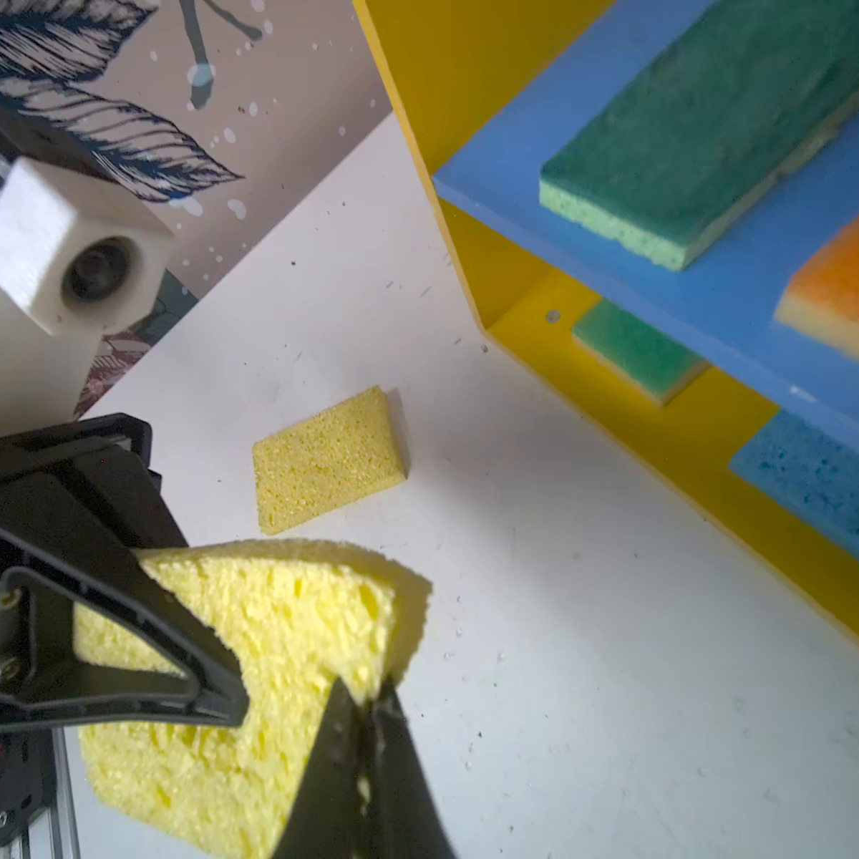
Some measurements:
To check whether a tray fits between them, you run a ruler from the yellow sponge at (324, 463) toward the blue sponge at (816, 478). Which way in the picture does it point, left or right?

right

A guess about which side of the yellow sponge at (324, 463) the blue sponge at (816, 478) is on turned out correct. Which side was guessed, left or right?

right

